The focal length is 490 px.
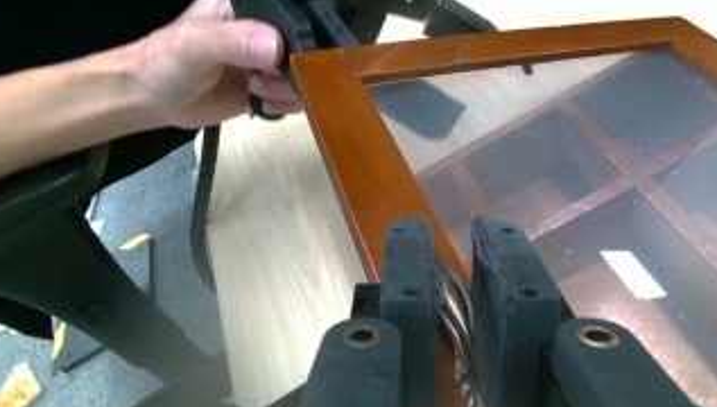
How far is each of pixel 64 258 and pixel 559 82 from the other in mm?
389

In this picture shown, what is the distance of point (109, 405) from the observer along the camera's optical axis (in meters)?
1.414

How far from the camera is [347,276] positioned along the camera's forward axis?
302 millimetres

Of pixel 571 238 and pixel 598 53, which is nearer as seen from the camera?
pixel 571 238

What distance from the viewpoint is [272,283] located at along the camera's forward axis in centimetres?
32.6

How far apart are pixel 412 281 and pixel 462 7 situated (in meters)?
0.232

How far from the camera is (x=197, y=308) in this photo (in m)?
1.486

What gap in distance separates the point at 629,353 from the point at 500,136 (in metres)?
0.146

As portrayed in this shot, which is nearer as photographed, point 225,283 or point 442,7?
point 442,7

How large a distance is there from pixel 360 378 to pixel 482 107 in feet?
0.556

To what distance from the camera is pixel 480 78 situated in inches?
8.84

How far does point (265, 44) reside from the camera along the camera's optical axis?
228 mm

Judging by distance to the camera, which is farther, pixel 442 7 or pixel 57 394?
pixel 57 394

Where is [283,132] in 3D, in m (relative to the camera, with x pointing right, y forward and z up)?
(-0.061, 0.421, 0.059)

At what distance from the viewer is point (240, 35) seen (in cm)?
23.3

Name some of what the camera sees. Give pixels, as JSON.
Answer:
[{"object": "small metal handle", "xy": [453, 301]}]

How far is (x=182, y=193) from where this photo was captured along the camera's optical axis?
186.9 cm

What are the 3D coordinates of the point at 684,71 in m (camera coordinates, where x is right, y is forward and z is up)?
(0.167, 0.240, 0.068)
